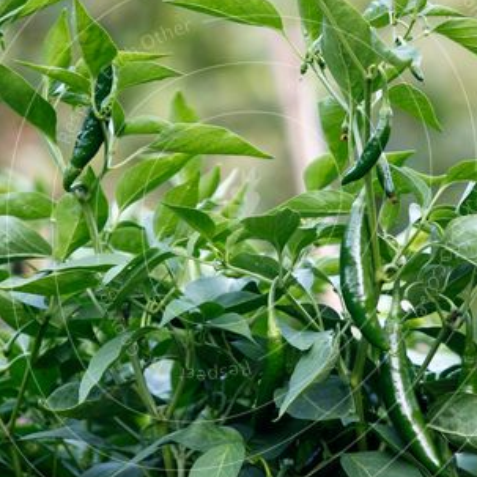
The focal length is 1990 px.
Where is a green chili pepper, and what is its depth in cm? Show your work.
Location: (405, 392)
Edge pixels: (394, 293), (432, 473)
Apparent span = sqrt((432 - 394)^2 + (473 - 293)^2) = 184 px
True span ≈ 11.3 cm
Depth = focal length * true span / apparent span = 1990 * 11.3 / 184 = 122.2 cm
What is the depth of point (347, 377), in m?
1.269
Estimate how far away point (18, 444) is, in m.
1.349
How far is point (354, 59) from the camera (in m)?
1.224
